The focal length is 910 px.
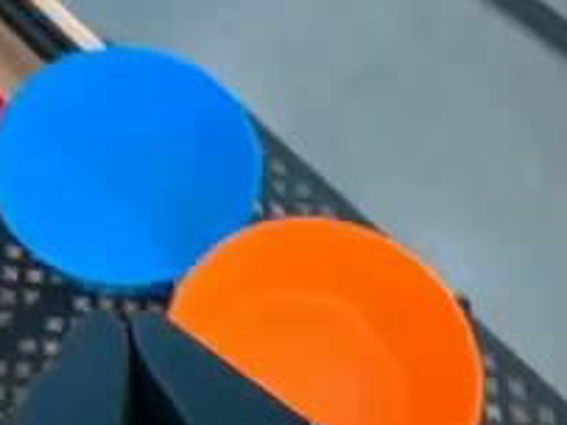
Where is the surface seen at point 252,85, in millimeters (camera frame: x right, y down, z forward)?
(-61, -231, 1690)

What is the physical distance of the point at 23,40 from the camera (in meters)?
0.63

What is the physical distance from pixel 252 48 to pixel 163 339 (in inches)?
65.52

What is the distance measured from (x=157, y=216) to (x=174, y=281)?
1.79 inches

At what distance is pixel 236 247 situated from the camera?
0.38 metres

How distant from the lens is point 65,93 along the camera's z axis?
0.41 metres

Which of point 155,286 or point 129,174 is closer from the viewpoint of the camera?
point 155,286

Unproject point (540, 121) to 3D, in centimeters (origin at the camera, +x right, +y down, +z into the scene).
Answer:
(43.6, -16.1, 176.4)

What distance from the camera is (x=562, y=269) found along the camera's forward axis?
1625 millimetres

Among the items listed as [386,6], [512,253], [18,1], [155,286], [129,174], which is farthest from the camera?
[386,6]

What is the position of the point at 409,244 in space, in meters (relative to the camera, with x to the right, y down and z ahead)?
(0.195, 0.052, 1.591)

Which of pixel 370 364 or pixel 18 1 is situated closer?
pixel 370 364

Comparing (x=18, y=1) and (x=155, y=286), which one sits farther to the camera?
(x=18, y=1)

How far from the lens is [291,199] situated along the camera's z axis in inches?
17.83

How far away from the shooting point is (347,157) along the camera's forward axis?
1652 mm

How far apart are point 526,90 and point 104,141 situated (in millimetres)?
1472

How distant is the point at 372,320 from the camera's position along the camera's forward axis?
40.4 centimetres

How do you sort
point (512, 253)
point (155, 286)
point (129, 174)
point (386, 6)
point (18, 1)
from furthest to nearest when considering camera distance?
point (386, 6)
point (512, 253)
point (18, 1)
point (129, 174)
point (155, 286)

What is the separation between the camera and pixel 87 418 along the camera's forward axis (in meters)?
0.07

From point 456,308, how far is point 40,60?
367mm

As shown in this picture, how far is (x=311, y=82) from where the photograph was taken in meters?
1.72

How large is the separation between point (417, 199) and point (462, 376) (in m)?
1.27

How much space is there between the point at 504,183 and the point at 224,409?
164.9 centimetres
